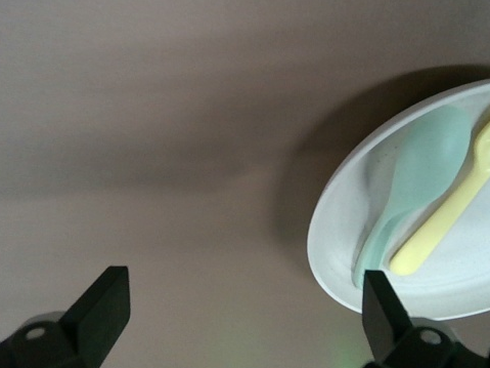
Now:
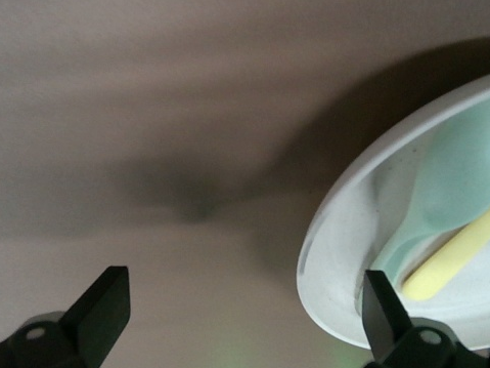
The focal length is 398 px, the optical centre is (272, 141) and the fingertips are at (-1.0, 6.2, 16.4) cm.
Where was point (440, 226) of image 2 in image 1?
[414, 206]
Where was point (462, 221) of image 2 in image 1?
[429, 202]
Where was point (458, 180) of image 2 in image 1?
[425, 168]
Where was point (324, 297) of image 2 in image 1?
[328, 268]
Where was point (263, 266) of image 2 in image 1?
[275, 237]
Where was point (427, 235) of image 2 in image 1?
[405, 214]
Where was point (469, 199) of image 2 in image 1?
[433, 184]
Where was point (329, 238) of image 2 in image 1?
[332, 217]
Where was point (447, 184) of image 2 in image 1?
[417, 171]
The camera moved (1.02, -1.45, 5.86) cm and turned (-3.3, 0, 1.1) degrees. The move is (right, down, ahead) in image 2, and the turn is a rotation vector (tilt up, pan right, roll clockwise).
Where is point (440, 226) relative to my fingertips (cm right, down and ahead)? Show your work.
Same point in image 1: (414, 206)
Lens distortion: small
Without the rotation = (414, 206) rotated by (3.3, 0, -1.1) degrees = (414, 180)
Shift in y = 180 - 226 = -46 px
Pixels from centre = 180 - 141 = 39 px
Depth = (focal length · move down - pixels from centre · move ahead) / shift = (398 · (-1.45) - 39 · 5.86) / (-46) = (-577.1 - 228.54) / (-46) = -805.64 / (-46) = 17.5 cm
Right of the camera = (x - centre x) · depth / focal length = (440 - 272) · 17.5 / 398 = 7.4 cm
Down from the camera = (y - centre y) · depth / focal length = (226 - 141) · 17.5 / 398 = 3.7 cm
Offset = (right, down, depth) - fingertips = (7.4, 3.7, 17.5) - (-1.0, 6.2, 16.4) = (8.4, -2.5, 1.1) cm
Would closing now pinch that exact spot? no
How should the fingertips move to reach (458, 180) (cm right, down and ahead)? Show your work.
Same point in image 1: (425, 168)
Lens distortion: small
Without the rotation = (425, 168) rotated by (3.3, 0, -1.1) degrees = (425, 142)
Shift in y = 142 - 180 = -38 px
Pixels from centre = 142 - 141 = 1 px
Depth = (focal length · move down - pixels from centre · move ahead) / shift = (398 · (-1.45) - 1 · 5.86) / (-38) = (-577.1 - 5.86) / (-38) = -582.96 / (-38) = 15.3 cm
Right of the camera = (x - centre x) · depth / focal length = (458 - 272) · 15.3 / 398 = 7.2 cm
Down from the camera = (y - centre y) · depth / focal length = (180 - 141) · 15.3 / 398 = 1.5 cm
Offset = (right, down, depth) - fingertips = (7.2, 1.5, 15.3) - (-1.0, 6.2, 16.4) = (8.2, -4.7, -1.1) cm
Would closing now pinch that exact spot? no
